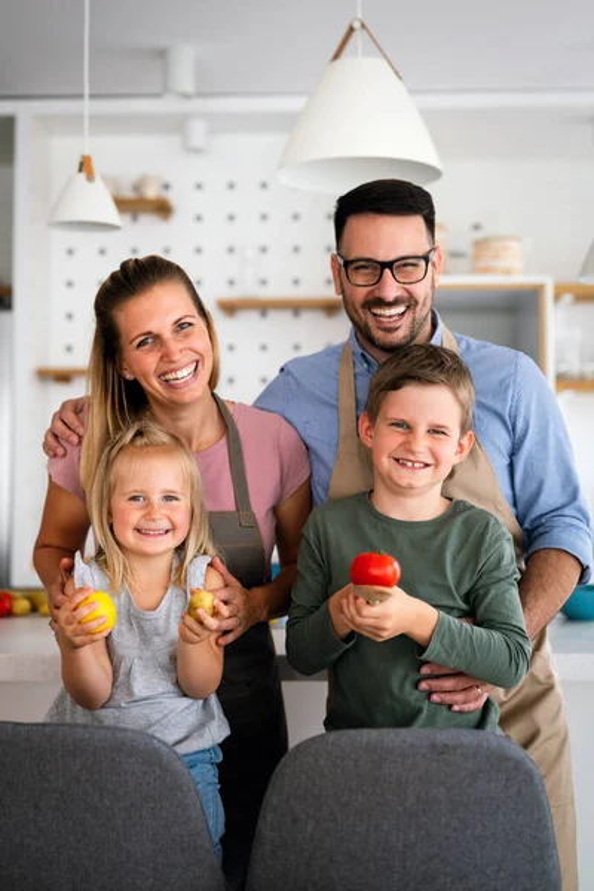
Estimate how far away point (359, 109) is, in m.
1.683
